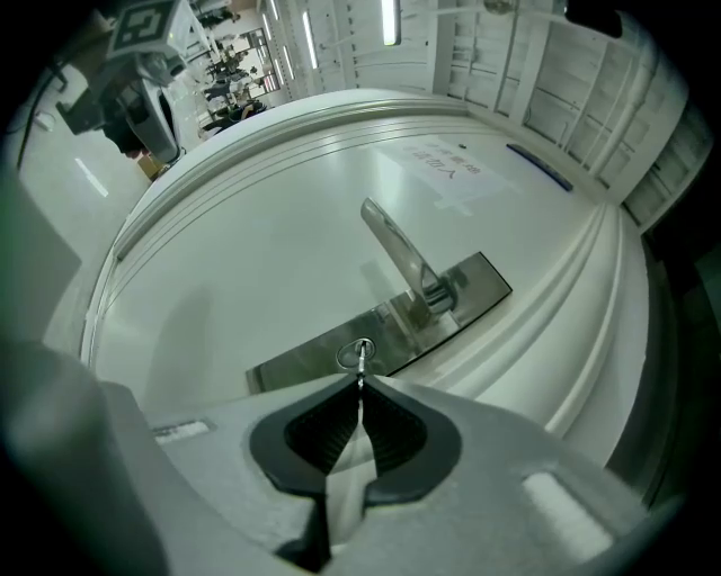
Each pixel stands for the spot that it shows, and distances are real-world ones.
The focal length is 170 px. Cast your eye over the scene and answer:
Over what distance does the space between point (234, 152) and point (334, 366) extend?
31.47 inches

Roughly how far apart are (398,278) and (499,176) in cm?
40.3

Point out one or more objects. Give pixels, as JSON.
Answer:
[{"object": "slim metal key", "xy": [362, 362]}]

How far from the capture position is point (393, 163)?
0.328 metres

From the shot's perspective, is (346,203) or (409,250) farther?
(346,203)

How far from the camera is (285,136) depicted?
19.04 inches

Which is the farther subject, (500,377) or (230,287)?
(230,287)

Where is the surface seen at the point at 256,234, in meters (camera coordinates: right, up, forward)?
(-0.183, 0.090, 0.260)

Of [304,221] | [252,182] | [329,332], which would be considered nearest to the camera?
[329,332]

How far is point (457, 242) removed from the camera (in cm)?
21.7

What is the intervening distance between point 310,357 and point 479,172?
491 millimetres

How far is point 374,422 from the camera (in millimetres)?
86

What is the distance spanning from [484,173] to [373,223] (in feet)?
1.226

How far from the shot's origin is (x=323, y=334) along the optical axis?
0.573ft

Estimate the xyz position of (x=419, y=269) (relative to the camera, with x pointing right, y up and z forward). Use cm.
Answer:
(4.6, 1.3, 13.0)

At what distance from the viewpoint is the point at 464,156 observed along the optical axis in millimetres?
343

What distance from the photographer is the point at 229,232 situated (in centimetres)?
27.4

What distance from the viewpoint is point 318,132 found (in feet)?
1.651
